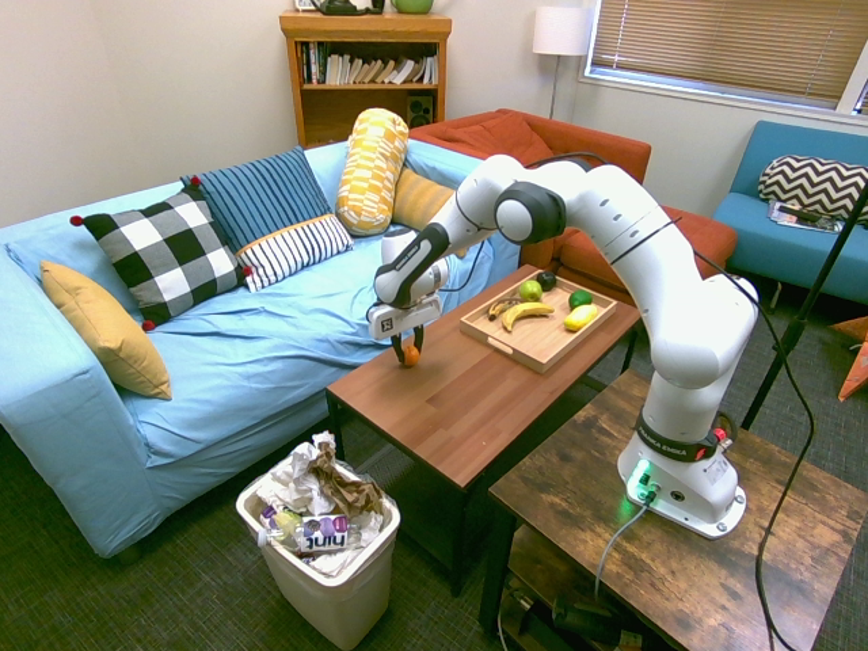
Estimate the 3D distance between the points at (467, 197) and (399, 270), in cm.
22.0
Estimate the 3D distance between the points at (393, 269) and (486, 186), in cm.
27.8
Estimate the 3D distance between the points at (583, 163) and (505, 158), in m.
0.135
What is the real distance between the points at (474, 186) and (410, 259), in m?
0.204
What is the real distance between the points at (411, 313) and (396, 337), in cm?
7.0
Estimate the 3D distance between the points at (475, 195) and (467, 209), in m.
0.033
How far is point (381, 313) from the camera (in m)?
1.294
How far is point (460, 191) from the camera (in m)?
1.016
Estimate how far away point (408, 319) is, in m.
1.346
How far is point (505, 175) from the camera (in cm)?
93.0
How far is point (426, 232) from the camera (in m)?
1.043
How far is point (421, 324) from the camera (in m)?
1.384
